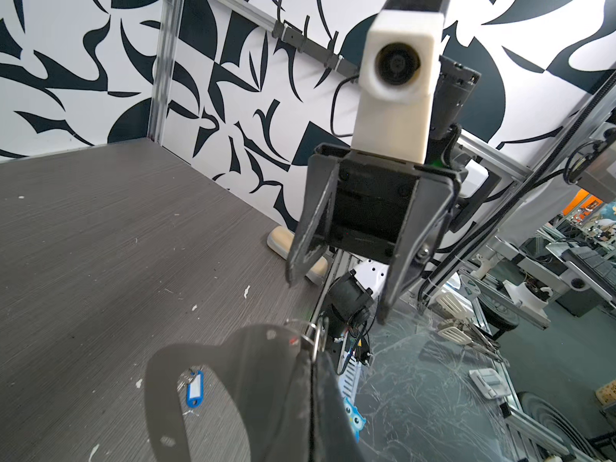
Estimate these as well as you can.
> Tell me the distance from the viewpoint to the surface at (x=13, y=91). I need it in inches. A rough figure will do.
20 inches.
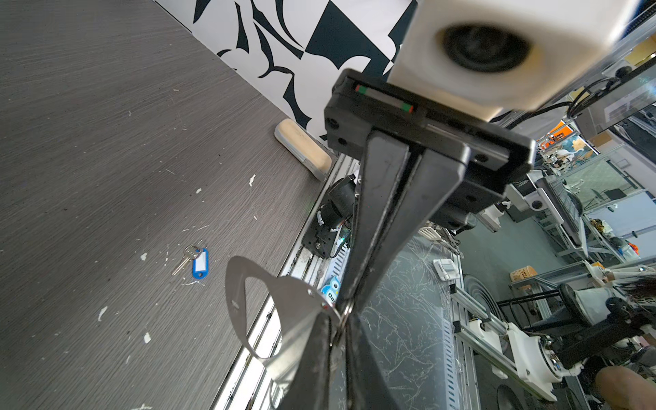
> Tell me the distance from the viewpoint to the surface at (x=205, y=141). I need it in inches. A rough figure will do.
20 inches.
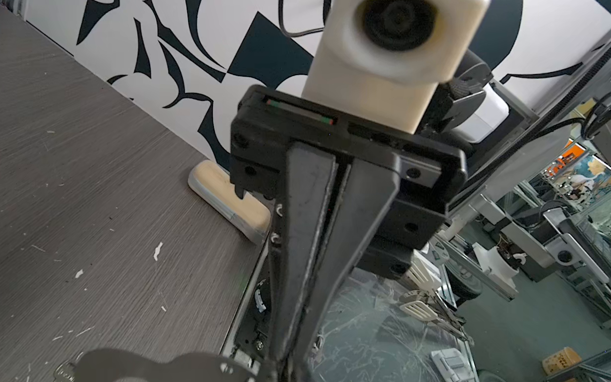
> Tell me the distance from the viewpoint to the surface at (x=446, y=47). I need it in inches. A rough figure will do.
3 inches.
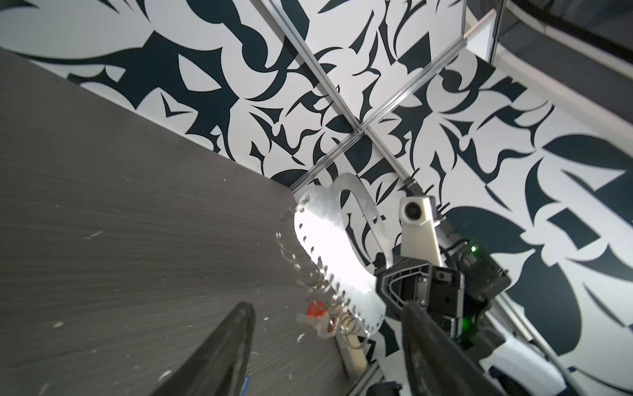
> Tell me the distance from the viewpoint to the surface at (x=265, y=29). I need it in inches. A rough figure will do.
22 inches.
